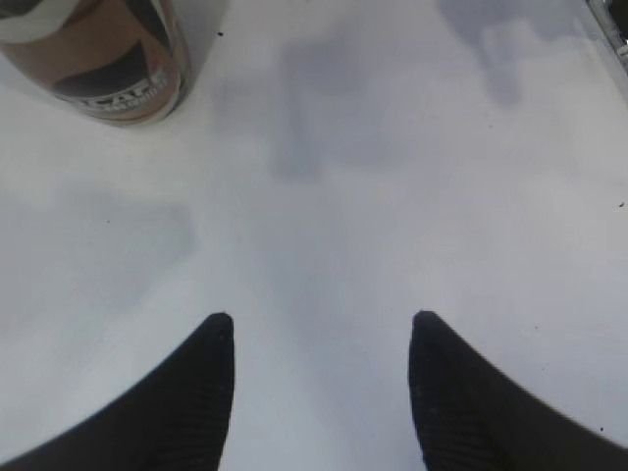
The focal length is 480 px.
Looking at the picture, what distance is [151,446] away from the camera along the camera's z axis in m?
0.066

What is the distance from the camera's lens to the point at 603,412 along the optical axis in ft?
0.883

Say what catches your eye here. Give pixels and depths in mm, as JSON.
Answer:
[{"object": "brown-labelled plastic coffee bottle", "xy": [99, 59], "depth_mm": 144}]

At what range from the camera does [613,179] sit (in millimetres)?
269

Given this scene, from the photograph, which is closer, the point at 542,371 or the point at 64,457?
the point at 64,457

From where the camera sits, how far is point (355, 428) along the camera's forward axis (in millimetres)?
248

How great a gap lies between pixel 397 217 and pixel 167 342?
0.130 meters

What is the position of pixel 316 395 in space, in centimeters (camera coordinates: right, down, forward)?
(0.1, 8.9, 24.5)

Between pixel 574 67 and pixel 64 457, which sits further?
pixel 574 67

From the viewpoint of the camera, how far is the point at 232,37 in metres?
0.238

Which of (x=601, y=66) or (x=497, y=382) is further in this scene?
(x=601, y=66)

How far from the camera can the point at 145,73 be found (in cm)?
16.5

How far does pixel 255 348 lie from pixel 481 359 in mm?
162

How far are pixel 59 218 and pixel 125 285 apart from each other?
0.043 metres

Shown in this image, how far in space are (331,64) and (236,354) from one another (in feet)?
0.501

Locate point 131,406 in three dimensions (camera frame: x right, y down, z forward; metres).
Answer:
(-0.029, 0.030, 0.078)

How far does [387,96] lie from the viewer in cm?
25.0

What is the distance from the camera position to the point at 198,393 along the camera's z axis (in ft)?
0.290
